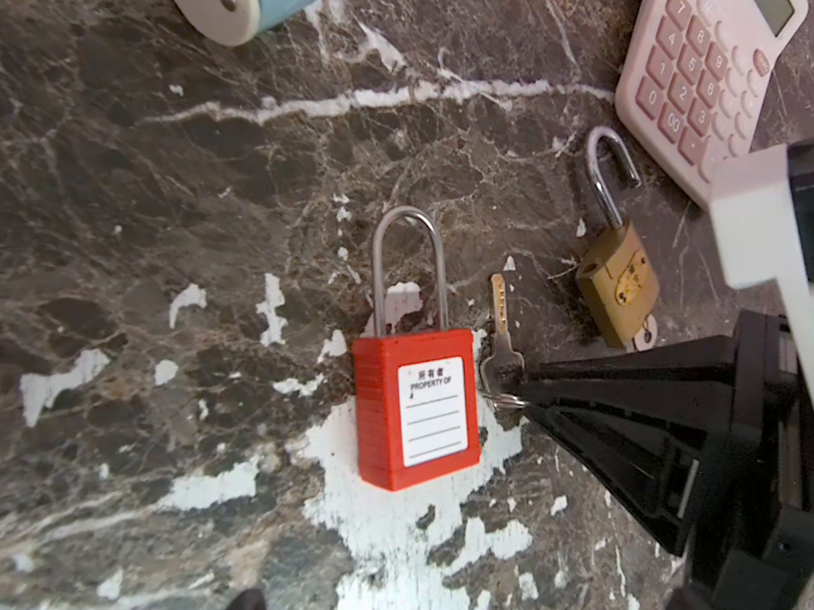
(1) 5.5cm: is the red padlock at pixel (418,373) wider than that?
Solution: No
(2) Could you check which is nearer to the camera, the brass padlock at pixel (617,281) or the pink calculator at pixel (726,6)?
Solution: The brass padlock
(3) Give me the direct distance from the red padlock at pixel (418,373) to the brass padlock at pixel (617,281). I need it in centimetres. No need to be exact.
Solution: 12cm
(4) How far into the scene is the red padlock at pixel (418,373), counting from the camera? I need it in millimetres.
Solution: 187mm
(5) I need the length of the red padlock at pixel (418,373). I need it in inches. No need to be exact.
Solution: 4in
